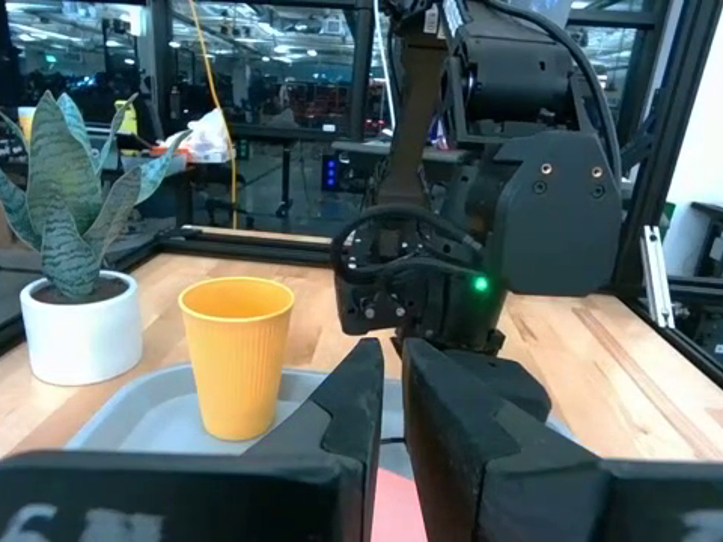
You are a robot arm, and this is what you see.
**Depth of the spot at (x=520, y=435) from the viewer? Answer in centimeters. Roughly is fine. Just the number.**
6

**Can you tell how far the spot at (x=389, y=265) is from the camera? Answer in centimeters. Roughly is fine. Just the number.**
30

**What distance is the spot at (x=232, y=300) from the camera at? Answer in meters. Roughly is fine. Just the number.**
0.38

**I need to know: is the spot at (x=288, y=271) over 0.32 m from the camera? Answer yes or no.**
yes

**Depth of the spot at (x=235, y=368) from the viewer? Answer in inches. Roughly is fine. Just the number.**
13

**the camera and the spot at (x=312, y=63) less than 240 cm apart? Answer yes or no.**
no

